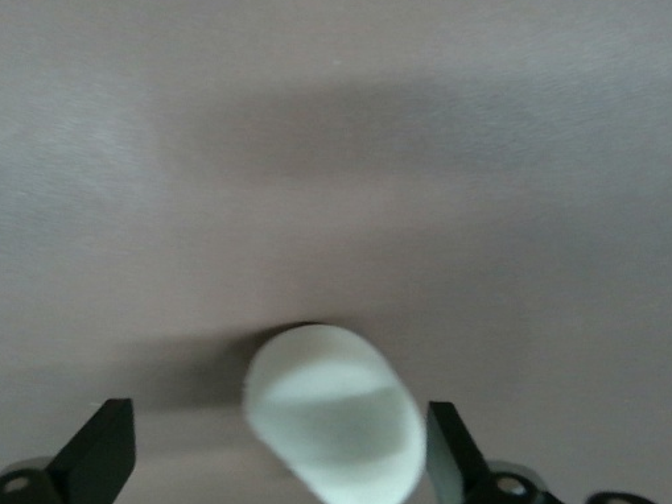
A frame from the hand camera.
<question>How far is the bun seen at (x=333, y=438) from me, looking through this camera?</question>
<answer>158 millimetres from the camera.</answer>
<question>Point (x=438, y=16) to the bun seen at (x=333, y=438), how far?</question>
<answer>About 142 millimetres, straight-line.</answer>
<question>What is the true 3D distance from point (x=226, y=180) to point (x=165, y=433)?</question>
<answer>Close to 97 millimetres.</answer>
